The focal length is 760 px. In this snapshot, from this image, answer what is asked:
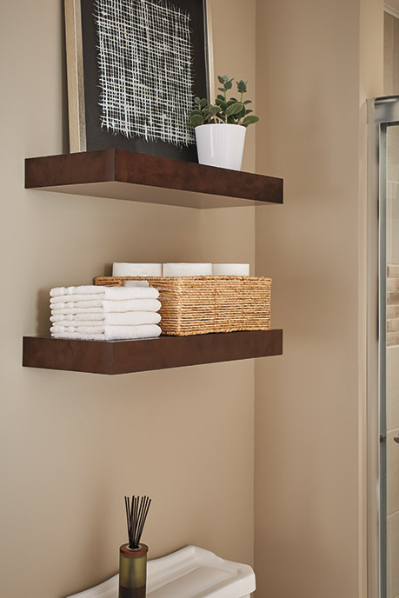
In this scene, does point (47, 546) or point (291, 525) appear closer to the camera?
point (47, 546)

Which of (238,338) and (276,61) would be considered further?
(276,61)

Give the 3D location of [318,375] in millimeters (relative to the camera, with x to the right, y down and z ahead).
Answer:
(354, 228, 2260)

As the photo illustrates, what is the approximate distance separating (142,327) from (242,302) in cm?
36

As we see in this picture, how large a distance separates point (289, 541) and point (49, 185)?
4.43ft

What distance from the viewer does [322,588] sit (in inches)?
88.2

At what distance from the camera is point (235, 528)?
2.35 metres

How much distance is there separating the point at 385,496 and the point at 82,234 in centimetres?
114

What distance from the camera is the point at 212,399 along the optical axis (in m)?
2.24

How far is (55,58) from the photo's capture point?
5.62 ft

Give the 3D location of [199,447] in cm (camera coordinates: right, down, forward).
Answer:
(0, 43, 219)

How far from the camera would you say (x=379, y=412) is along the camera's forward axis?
2.16m

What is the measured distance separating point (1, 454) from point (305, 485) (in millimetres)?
1029

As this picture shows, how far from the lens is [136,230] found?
6.45 feet

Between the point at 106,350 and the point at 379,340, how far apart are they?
0.95 m

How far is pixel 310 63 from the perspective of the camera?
2266 millimetres

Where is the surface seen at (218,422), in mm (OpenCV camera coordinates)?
(57, 368, 2267)

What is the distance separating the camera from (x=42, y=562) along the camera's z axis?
1.71 meters

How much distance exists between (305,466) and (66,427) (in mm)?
843

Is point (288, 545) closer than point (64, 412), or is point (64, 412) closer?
point (64, 412)

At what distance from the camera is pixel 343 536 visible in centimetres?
219
